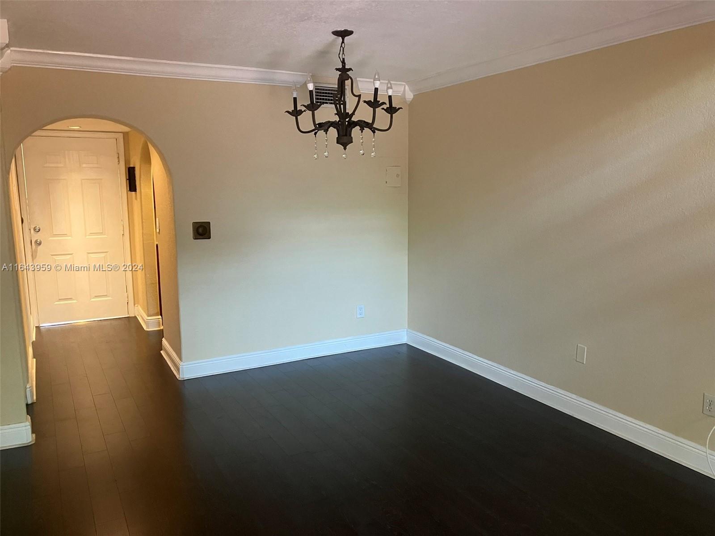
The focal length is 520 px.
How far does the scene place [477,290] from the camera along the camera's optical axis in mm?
4121

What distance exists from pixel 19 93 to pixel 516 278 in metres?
3.58

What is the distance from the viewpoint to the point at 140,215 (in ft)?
18.8

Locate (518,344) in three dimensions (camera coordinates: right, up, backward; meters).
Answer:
(1.18, -0.56, -3.80)

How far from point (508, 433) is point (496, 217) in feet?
5.13

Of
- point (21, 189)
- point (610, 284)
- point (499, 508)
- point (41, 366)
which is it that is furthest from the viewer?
point (21, 189)

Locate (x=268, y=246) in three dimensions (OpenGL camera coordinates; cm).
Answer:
(-74, 18, -431)

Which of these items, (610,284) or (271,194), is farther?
(271,194)

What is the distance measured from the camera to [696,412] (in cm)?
273

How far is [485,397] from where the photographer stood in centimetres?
374

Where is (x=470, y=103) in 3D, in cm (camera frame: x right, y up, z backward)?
(88, 128, -403)

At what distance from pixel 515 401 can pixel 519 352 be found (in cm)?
36

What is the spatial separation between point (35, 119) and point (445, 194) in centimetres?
305

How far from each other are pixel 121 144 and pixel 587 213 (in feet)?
17.0

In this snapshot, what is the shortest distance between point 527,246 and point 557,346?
72cm

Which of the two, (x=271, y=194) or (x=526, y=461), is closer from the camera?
(x=526, y=461)

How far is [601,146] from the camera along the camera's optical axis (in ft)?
10.1

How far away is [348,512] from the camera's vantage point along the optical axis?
240 centimetres

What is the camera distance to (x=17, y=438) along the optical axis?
3033 millimetres

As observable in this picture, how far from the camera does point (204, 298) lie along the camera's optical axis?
163 inches

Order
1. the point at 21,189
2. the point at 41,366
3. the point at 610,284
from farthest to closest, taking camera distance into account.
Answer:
the point at 21,189
the point at 41,366
the point at 610,284

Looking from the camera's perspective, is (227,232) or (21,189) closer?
(227,232)

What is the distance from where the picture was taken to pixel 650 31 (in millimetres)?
2770
